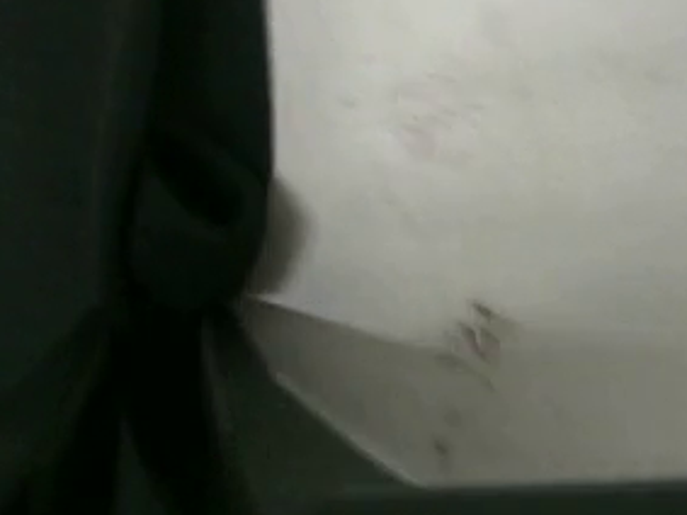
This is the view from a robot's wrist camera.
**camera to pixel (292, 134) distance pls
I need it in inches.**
5 in

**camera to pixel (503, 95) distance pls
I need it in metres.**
0.11 m

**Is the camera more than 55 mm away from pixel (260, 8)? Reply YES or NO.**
YES

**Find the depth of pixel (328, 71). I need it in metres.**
0.12 m

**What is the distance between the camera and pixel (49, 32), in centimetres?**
15 cm

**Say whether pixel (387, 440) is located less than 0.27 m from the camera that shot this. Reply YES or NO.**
YES

